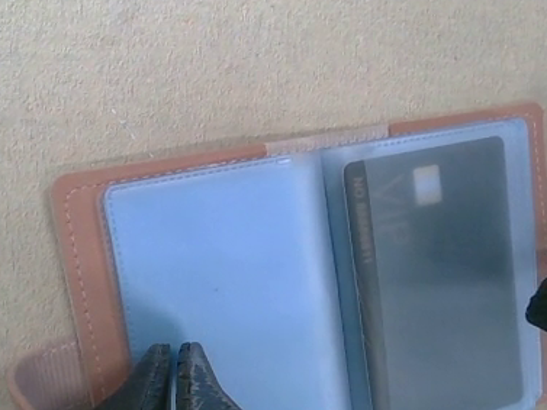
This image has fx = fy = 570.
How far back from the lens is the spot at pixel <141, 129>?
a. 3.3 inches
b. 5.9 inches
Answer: b
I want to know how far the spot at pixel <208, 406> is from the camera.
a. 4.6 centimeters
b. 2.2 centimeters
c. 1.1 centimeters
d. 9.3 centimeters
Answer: d
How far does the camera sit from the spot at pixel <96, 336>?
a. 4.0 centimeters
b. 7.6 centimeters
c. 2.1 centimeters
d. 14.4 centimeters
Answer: d
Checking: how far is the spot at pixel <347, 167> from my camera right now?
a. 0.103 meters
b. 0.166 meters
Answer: b
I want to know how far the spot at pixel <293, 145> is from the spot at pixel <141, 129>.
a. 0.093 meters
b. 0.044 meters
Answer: b
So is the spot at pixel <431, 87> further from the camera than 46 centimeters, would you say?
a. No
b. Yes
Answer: a
